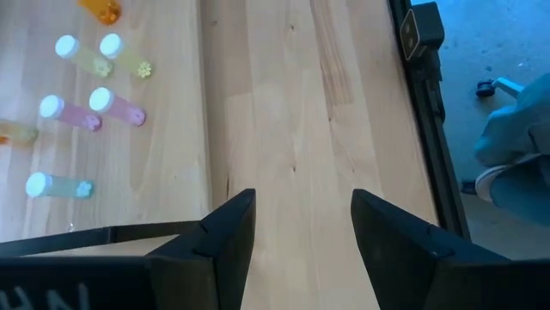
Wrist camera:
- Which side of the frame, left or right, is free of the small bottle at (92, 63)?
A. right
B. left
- A
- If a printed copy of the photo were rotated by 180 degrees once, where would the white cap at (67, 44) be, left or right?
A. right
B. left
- A
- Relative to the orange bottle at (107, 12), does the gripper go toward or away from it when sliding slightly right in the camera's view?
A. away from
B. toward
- A
